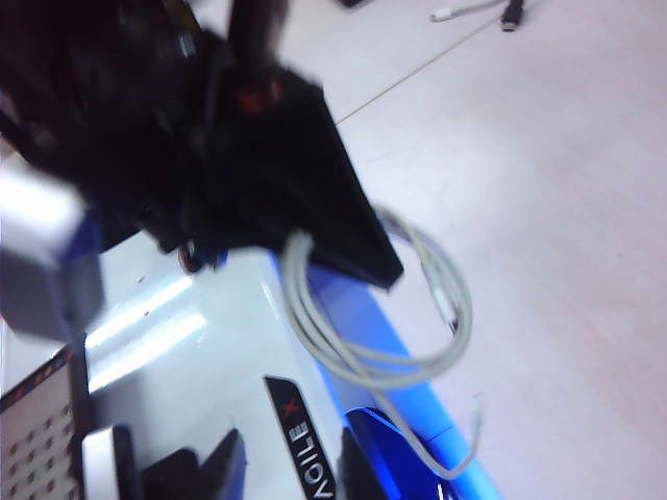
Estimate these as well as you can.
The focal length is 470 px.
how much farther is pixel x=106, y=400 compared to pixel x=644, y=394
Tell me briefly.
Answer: Behind pixel x=644, y=394, at a greater camera distance, sits pixel x=106, y=400, by 161mm.
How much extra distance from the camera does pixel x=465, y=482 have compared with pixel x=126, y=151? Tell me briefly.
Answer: The distance from the camera to pixel x=465, y=482 exceeds that to pixel x=126, y=151 by 165mm.
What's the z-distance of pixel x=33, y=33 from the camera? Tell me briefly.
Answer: The depth of pixel x=33, y=33 is 174mm.
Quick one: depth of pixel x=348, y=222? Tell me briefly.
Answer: The camera is separated from pixel x=348, y=222 by 178mm.
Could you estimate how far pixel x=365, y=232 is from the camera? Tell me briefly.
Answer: Pixel x=365, y=232 appears at a camera distance of 178mm.
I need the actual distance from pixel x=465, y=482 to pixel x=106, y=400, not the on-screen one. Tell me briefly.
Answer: A straight line from pixel x=465, y=482 to pixel x=106, y=400 would be 350mm long.
